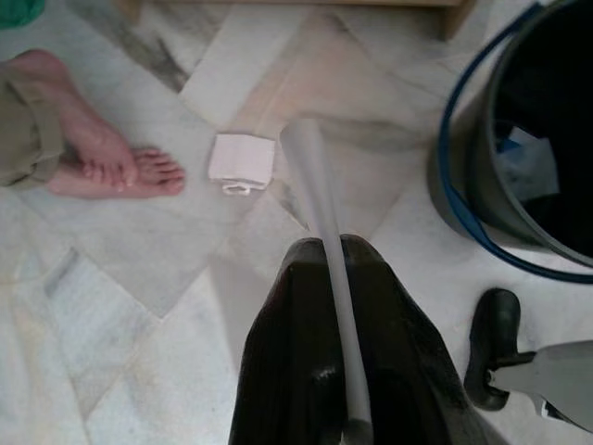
60 inches — is the surface at <103, 146> closer than that to the camera? (Y/N)

Y

Find the distance between the marble floor @ <139, 307> and the camera. No need to be exact.

25 inches

how far away is the surface at <145, 316> from the camera in this shot
No need to be exact.

25 inches

From this vantage point, how far off is the surface at <410, 66>? No need to be exact.

26 inches

Give me the depth of the surface at <26, 96>. No need to be exact.

17 inches

hey which is further back, the surface at <473, 345> or the surface at <432, 343>

the surface at <473, 345>

What's the distance to the surface at <157, 224> from the camera position? No need to be exact.

26 inches

Give me the direct distance from the surface at <103, 146> to the marble floor @ <139, 307>. No need to be exact.

11 inches

